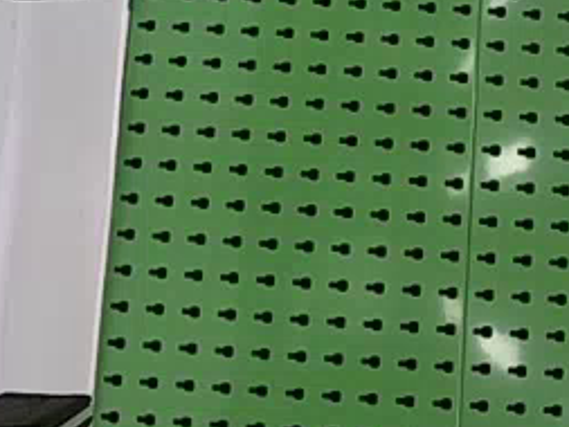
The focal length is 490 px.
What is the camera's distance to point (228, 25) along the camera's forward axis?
2.276 ft

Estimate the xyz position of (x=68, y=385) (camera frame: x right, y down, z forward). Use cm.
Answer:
(-27.7, 22.3, 67.0)

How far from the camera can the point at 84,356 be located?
672 mm

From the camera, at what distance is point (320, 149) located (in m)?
0.67

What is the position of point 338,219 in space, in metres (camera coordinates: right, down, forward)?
(0.075, 0.008, 0.665)

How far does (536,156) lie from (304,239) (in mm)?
340

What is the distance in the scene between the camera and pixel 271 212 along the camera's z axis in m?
0.68

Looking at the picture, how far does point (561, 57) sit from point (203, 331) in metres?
0.63

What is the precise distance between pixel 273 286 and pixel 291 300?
0.03 meters

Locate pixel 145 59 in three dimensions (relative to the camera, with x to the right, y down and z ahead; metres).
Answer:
(-0.198, -0.222, 0.714)

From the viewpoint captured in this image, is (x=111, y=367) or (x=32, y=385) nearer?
(x=32, y=385)

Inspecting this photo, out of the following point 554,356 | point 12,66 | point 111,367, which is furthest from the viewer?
point 111,367

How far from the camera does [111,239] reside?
70.2 centimetres

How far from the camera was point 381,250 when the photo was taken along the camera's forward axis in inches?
26.32

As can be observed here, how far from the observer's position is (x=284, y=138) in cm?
68.6

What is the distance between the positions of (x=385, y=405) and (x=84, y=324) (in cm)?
41.0

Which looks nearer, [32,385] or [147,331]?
[32,385]

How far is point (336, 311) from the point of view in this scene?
661mm

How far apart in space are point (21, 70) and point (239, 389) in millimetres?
470

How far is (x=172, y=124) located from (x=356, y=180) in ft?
0.89

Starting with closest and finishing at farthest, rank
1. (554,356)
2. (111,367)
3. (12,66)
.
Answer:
(12,66) → (554,356) → (111,367)

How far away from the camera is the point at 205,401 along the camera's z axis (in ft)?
2.23
